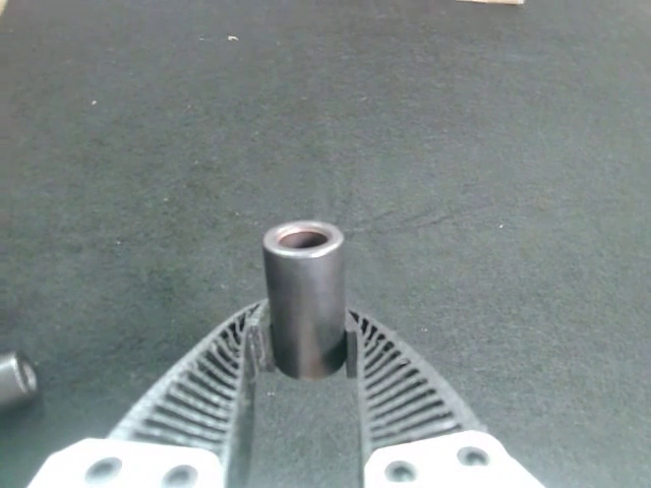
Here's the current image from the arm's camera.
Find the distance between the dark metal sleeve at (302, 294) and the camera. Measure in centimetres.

Roughly 11 cm.

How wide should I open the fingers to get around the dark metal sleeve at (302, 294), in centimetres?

Roughly 2 cm.

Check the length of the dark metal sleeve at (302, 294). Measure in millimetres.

Roughly 41 mm.

